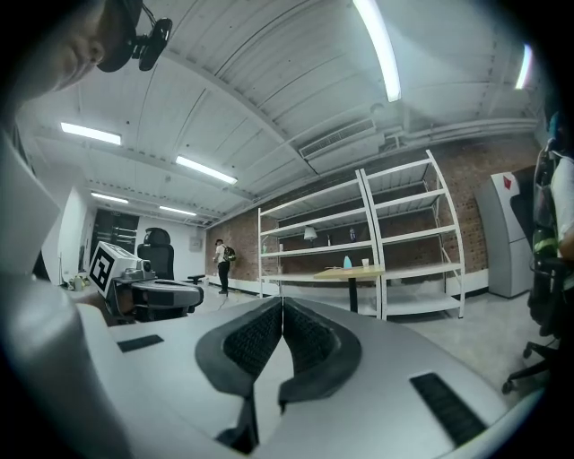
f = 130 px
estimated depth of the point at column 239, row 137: 1.9 m.
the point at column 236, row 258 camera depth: 4.0 m.
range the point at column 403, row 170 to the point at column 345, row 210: 1.1 m.
